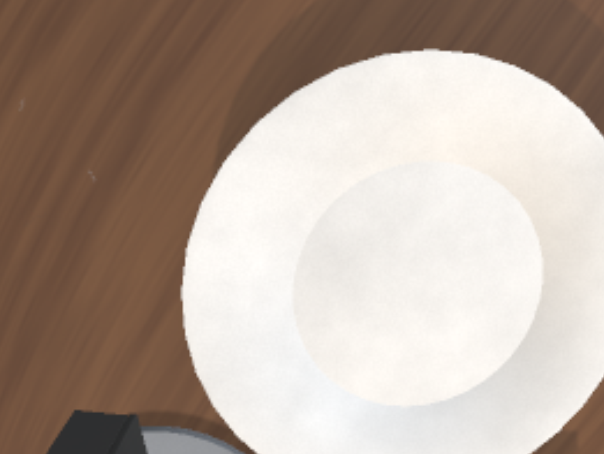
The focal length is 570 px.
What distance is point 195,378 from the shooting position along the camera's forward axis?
20.1 cm

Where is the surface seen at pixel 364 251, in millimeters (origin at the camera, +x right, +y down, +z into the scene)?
(21, 8, 190)

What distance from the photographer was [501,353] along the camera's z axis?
0.669ft

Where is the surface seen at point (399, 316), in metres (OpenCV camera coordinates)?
(0.034, 0.031, 0.197)

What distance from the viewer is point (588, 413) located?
221 mm

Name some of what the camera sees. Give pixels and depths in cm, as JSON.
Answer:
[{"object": "plate", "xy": [410, 274], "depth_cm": 19.3}]

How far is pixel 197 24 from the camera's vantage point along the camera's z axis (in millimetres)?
172

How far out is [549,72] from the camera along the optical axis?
0.183 m

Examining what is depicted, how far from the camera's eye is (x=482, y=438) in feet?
0.668

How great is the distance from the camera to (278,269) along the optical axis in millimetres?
186

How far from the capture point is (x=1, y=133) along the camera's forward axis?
17.4 centimetres
